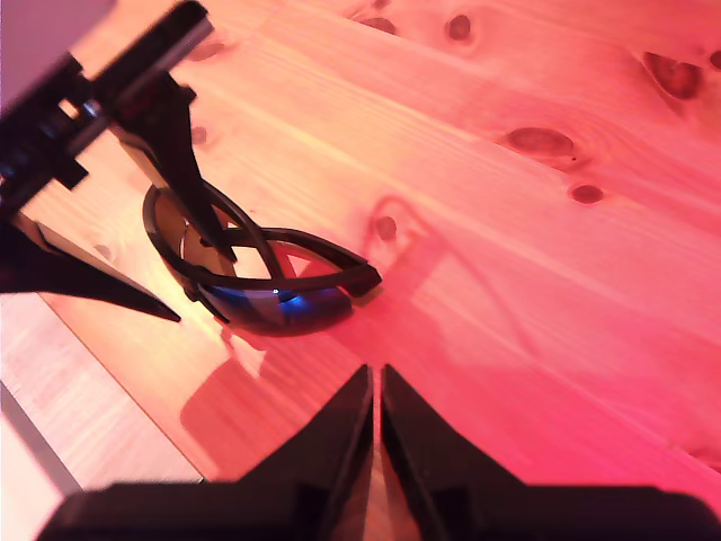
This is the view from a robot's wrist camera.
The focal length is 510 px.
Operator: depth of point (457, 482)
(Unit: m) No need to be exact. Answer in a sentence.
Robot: Along the camera's viewing axis, point (457, 482) is 0.08 meters out.
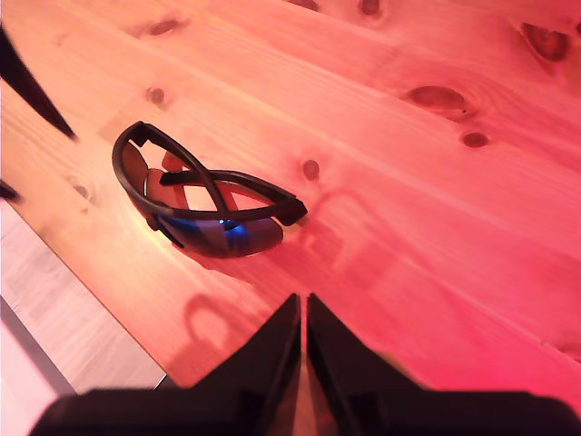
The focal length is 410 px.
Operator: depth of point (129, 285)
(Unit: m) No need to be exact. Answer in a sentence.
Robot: Along the camera's viewing axis, point (129, 285) is 0.27 meters out.
